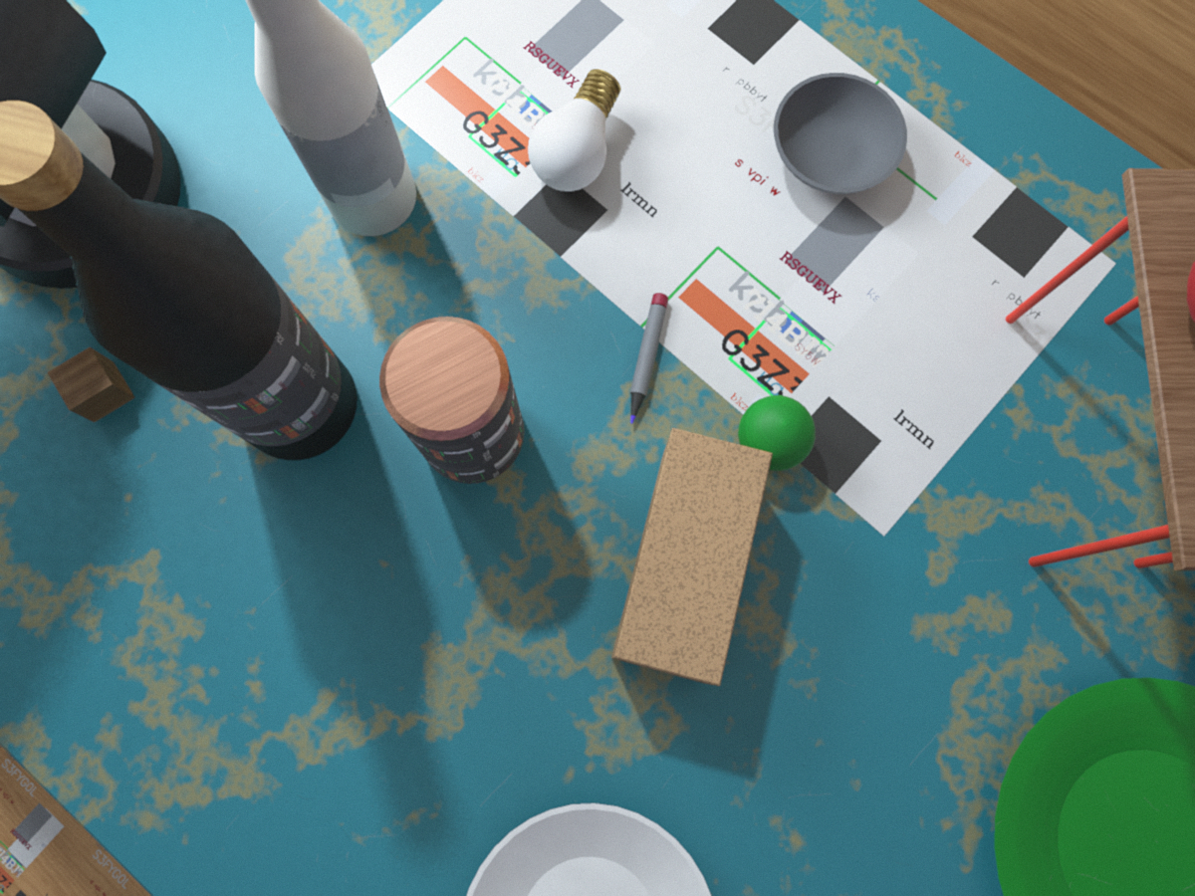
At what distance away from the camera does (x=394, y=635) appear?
55.4 cm

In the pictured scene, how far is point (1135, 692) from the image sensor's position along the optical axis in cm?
53.6

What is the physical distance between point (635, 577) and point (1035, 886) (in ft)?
0.937

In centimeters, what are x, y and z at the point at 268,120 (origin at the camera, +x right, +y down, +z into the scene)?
(-22.7, -22.5, 63.2)

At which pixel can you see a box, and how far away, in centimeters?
[693,558], 49.9 centimeters

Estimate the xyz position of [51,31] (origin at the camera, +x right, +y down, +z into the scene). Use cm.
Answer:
(-28.8, -22.0, 48.4)

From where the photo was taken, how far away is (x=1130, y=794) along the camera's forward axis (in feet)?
1.748

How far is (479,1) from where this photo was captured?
655 millimetres

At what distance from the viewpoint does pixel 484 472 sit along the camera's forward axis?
21.54 inches

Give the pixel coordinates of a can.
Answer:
(454, 398)

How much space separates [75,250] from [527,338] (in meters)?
0.300

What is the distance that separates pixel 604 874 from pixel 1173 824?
32.9cm

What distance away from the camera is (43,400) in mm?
585

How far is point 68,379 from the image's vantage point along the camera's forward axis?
1.831 ft

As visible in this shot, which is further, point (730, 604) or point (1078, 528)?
point (1078, 528)

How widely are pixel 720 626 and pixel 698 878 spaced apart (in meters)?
0.142

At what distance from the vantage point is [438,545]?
56.6cm

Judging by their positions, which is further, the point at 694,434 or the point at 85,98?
the point at 85,98
